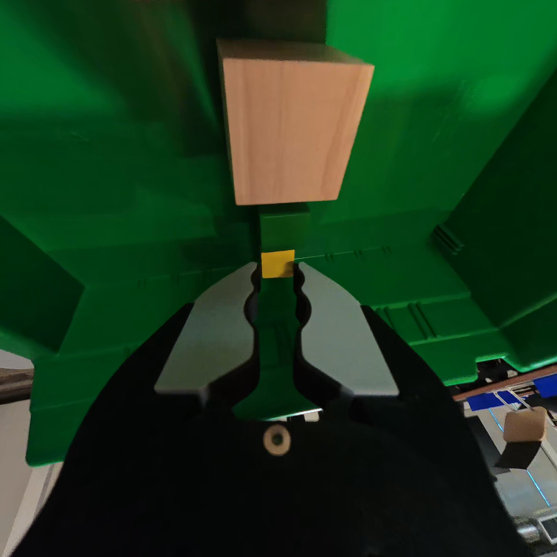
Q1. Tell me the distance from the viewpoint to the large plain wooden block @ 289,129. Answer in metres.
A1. Approx. 0.07 m

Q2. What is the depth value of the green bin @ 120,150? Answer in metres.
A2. Approx. 0.10 m

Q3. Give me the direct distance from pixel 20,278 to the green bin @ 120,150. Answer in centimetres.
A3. Approx. 9 cm

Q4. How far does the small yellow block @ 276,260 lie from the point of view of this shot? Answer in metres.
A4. Approx. 0.14 m

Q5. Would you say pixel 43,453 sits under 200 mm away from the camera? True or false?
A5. True

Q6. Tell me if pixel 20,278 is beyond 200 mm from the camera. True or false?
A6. False

